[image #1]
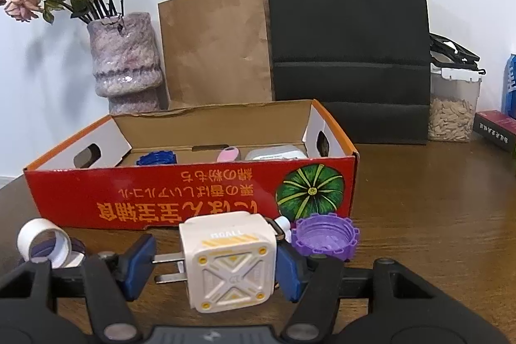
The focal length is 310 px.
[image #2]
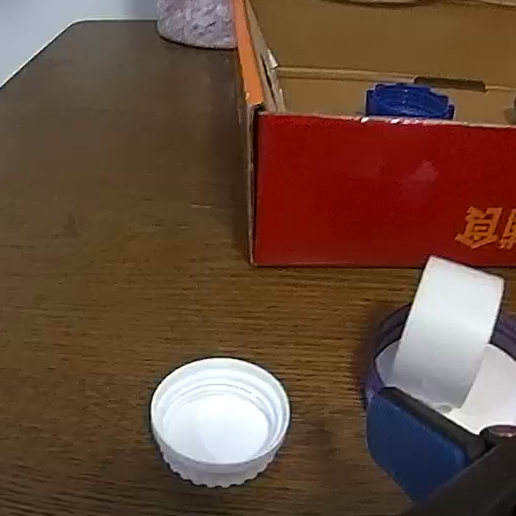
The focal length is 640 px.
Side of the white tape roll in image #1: left.
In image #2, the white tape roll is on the right.
